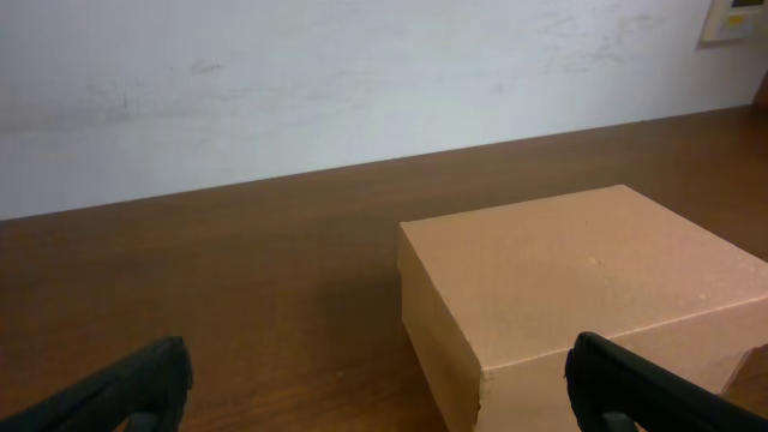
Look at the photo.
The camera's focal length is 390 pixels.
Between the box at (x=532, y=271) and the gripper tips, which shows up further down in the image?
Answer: The gripper tips
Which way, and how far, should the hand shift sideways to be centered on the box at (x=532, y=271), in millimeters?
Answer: 88 millimeters to the right
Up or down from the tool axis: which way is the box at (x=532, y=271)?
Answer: Down
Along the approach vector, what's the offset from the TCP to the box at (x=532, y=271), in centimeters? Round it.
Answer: Around 12 centimeters
